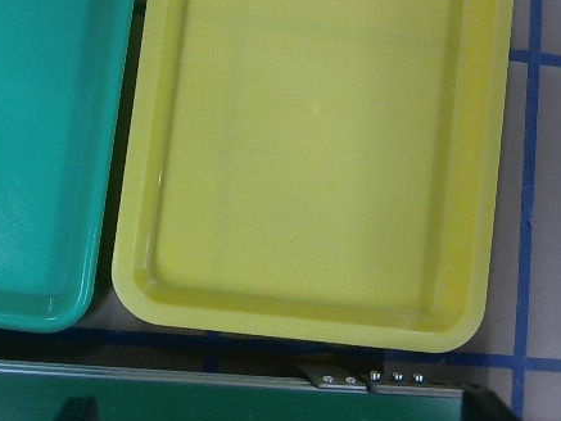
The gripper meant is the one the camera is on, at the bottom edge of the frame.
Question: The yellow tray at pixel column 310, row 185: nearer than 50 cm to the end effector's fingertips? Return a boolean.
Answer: true

